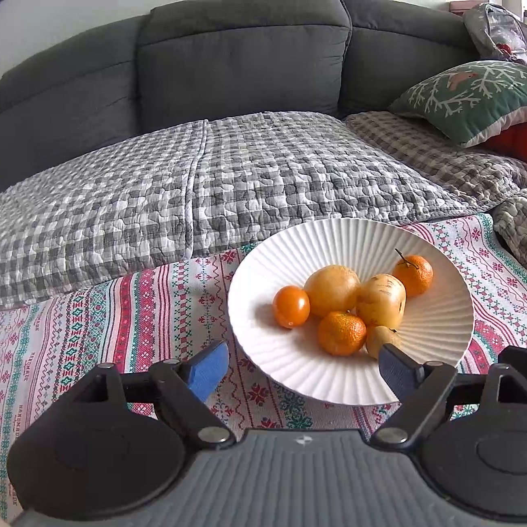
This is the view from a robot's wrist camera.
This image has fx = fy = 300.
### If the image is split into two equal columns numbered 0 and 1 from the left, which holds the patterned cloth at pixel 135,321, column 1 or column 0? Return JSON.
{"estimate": "column 0"}

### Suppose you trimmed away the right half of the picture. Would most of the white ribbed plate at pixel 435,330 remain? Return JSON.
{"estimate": "no"}

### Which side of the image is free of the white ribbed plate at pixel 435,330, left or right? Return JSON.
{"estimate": "left"}

